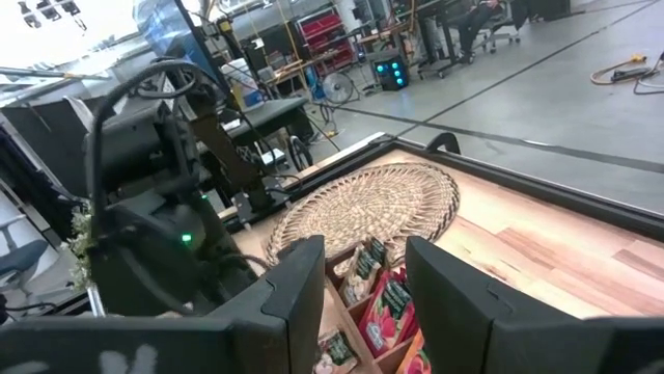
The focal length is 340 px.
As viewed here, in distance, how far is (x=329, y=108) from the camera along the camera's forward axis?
16.649 feet

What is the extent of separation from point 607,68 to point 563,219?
11.131 feet

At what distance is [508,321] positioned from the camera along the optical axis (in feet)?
0.186

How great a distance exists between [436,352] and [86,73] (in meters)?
5.723

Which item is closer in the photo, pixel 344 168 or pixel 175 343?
pixel 175 343

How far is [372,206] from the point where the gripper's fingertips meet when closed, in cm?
53.8

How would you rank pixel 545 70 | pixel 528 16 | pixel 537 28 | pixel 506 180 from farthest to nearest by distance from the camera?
pixel 537 28
pixel 528 16
pixel 545 70
pixel 506 180

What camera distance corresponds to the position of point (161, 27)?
3.741 feet

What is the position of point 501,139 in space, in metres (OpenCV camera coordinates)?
(1.261, -0.376, 2.514)

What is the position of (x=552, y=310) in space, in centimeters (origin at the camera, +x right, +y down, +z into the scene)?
(4.0, 2.2, 6.1)

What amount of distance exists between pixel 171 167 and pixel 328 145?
3.581 meters

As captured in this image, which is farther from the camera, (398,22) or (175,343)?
(398,22)

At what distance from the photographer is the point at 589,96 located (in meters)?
2.579

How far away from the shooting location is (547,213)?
0.458 metres

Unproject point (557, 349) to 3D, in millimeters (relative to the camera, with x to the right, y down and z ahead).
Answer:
(29, 21, 44)

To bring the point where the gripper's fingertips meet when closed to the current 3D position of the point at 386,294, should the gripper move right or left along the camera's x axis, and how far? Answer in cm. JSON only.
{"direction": "right", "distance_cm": 4.4}

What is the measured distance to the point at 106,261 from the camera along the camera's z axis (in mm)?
203

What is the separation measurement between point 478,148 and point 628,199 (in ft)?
3.581

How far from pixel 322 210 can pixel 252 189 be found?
7.31 inches

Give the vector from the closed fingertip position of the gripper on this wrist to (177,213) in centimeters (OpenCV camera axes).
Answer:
(-12.2, -0.2, 13.3)

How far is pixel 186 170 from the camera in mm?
260

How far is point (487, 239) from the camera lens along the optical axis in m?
0.459

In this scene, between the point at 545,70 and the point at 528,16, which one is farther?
the point at 528,16

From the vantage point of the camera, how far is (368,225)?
1.934 feet

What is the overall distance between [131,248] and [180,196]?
0.061 meters

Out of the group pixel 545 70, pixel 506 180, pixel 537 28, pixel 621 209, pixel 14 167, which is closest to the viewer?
pixel 621 209

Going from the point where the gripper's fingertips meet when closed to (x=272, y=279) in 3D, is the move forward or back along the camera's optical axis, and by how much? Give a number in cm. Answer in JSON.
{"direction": "back", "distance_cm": 3.6}
